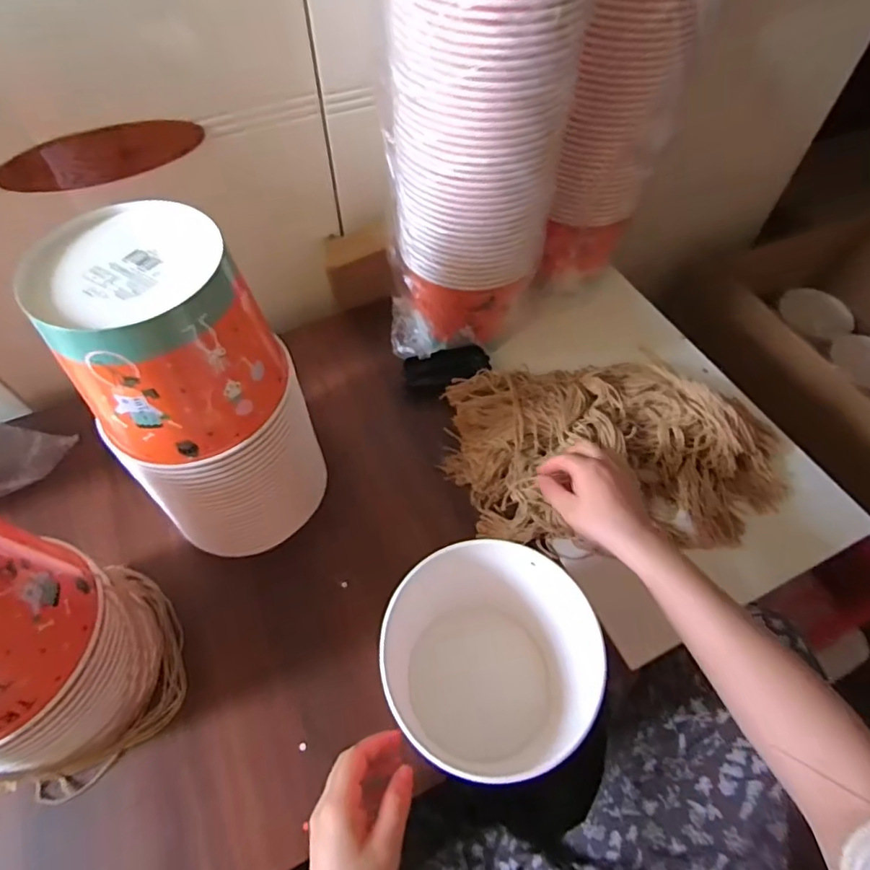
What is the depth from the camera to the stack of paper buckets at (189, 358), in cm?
47.9
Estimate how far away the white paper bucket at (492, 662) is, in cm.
45.3
